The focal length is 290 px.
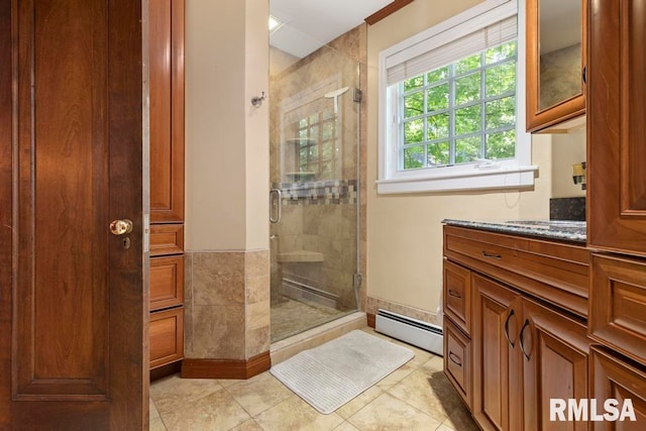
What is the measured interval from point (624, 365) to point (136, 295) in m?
1.34

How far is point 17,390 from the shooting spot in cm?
106

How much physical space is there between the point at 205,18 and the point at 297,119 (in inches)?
40.6

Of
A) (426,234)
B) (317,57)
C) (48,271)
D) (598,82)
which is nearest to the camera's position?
(598,82)

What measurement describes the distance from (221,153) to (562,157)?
1.87 m

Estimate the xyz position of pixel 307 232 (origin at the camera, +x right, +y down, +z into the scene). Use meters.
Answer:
(-0.14, 0.15, 2.64)

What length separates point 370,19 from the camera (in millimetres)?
2443

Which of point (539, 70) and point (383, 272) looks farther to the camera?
point (383, 272)

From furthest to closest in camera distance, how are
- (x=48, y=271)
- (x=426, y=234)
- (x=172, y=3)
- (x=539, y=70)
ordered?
(x=426, y=234) > (x=172, y=3) > (x=539, y=70) > (x=48, y=271)

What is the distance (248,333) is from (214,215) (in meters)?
0.72

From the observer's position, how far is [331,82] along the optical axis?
2604 mm

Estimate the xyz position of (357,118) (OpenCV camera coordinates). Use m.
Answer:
(0.31, -0.86, 2.62)

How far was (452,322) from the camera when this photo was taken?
4.66 feet

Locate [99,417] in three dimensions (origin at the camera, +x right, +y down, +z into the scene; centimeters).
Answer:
(-80, 73, 106)

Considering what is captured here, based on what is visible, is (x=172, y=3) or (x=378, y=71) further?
(x=378, y=71)

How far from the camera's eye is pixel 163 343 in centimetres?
164

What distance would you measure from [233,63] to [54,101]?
2.96 ft

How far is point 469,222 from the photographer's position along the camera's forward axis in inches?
50.0

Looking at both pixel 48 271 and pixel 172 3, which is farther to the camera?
pixel 172 3

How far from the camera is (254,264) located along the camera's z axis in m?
1.75

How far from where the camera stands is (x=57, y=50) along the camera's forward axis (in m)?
1.07

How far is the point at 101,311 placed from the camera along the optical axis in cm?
107

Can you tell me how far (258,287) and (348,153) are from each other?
1456 millimetres
